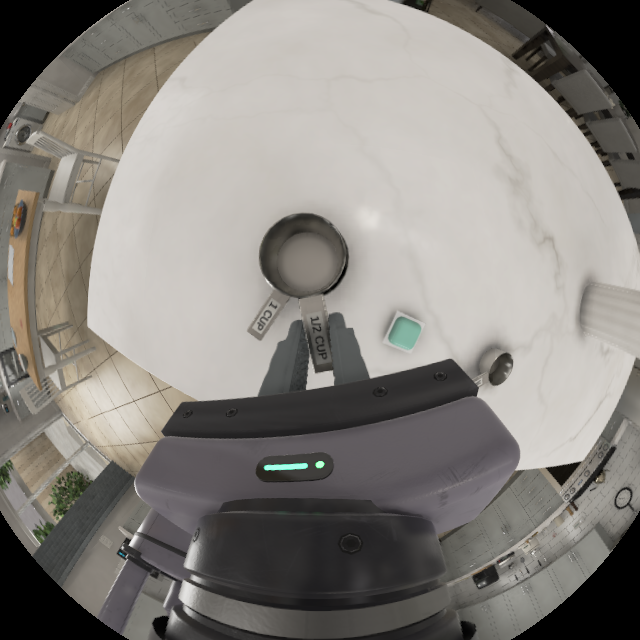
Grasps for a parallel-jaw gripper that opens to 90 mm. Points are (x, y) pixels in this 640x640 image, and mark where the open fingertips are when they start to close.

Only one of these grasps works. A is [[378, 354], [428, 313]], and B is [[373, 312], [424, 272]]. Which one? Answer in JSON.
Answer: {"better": "A", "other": "misses"}

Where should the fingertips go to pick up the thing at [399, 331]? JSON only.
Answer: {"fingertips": [[381, 323], [421, 337]]}

